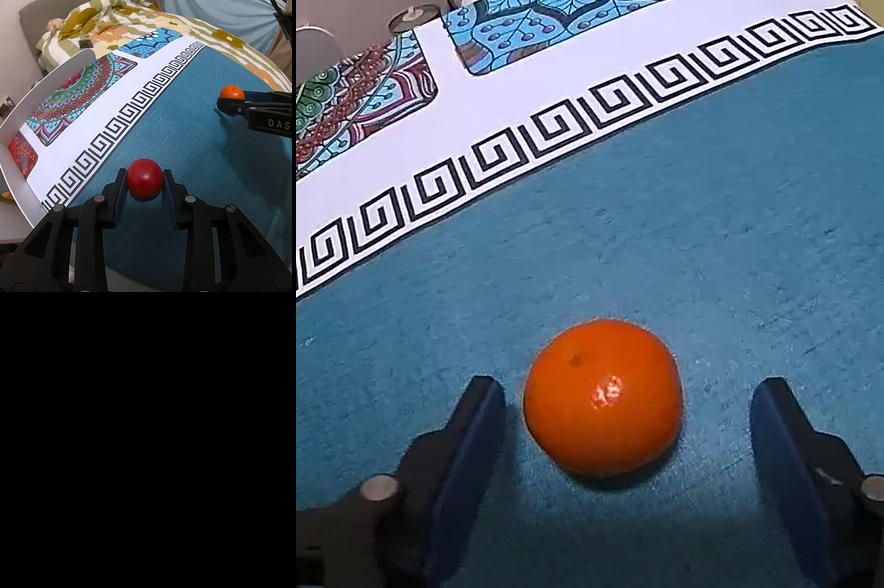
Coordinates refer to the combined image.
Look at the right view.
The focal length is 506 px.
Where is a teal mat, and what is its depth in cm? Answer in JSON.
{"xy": [829, 276], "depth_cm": 14.0}
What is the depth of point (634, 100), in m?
0.183
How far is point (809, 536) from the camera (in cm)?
7.2
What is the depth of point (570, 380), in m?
0.103
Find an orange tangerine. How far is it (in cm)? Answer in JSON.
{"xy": [602, 398], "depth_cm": 10.0}
